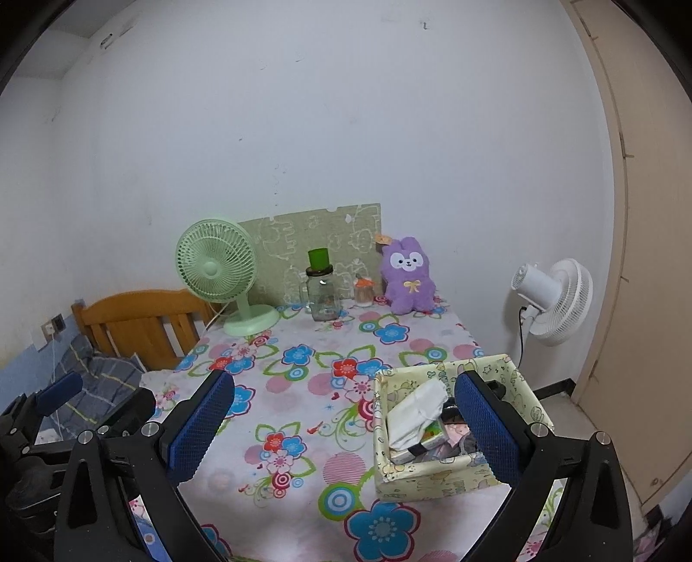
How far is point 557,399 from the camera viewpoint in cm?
102.7

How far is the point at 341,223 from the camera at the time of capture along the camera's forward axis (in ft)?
2.487

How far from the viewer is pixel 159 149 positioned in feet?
2.092

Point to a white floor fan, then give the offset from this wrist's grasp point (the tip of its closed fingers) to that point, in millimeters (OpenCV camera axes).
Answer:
(553, 301), offset (629, -23, 489)

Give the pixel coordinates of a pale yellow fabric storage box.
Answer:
[437,476]

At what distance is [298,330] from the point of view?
0.680 meters

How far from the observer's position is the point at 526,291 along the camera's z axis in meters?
0.655

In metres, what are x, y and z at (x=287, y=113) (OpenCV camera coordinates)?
(-0.163, -0.528, 0.623)

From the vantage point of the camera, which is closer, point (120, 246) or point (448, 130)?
point (448, 130)

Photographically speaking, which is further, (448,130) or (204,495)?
(448,130)

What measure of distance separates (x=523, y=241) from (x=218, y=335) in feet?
3.358

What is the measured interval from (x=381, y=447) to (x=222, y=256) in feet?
1.693

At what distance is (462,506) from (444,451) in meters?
0.079

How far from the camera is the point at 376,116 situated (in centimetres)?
62.9

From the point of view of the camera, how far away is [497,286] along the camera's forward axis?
2.682ft

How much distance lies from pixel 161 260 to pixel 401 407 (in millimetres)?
911

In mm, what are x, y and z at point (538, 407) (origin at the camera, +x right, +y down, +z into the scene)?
(222, 127, 224)

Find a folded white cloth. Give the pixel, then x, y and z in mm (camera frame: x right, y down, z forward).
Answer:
(417, 415), at (83, 134, 271)

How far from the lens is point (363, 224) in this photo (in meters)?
0.758

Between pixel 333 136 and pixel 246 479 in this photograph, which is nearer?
pixel 246 479
